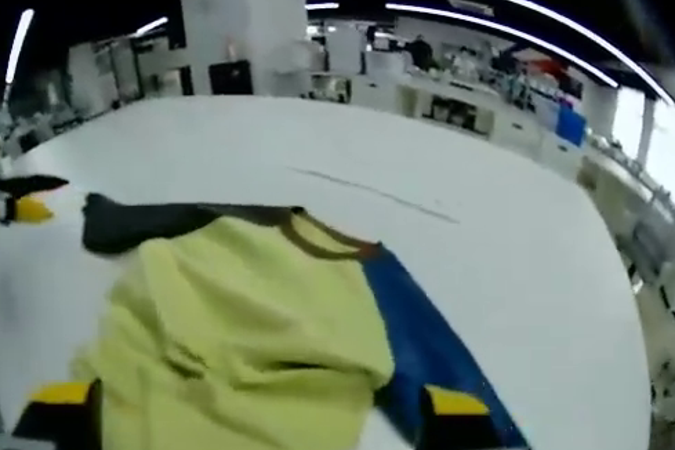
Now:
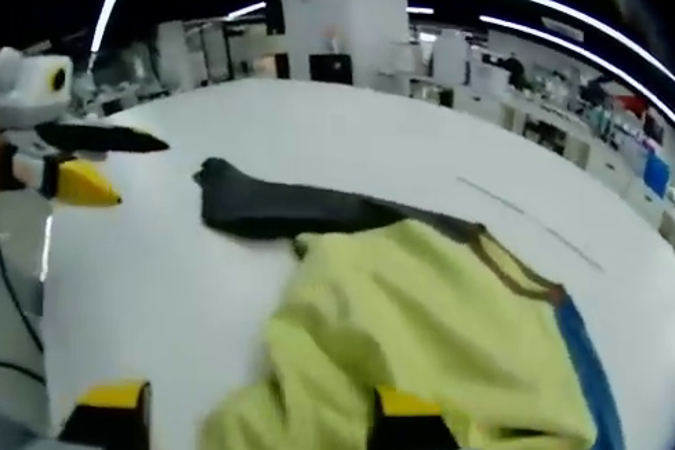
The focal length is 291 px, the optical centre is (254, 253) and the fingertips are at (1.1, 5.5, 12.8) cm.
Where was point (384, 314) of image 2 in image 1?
[182, 294]
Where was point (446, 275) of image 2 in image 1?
[247, 254]
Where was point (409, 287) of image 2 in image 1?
[207, 270]
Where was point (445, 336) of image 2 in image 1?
[233, 302]
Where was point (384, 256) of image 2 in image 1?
[193, 249]
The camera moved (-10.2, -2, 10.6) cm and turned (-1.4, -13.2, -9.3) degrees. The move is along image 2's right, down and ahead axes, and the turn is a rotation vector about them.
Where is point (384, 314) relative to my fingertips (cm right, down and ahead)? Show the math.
Match in image 1: (182, 294)
Lens distortion: too large to triangulate
Depth ≈ 19.8 cm
Right of the camera ≈ 9.7 cm
Down from the camera ≈ 4.5 cm
Offset = (right, down, depth) - fingertips = (9.7, 4.5, 19.8) - (1.1, 5.5, 12.8) = (8.6, -1.0, 7.0) cm
Between the fingers? no
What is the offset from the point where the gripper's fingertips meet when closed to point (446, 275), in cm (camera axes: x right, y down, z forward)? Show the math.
Match in image 1: (247, 254)
Lens distortion: too large to triangulate
Depth ≈ 21.6 cm
Right of the camera ≈ 17.0 cm
Down from the camera ≈ 1.9 cm
Offset = (right, down, depth) - fingertips = (17.0, 1.9, 21.6) - (1.1, 5.5, 12.8) = (15.9, -3.6, 8.8) cm
Between the fingers? no
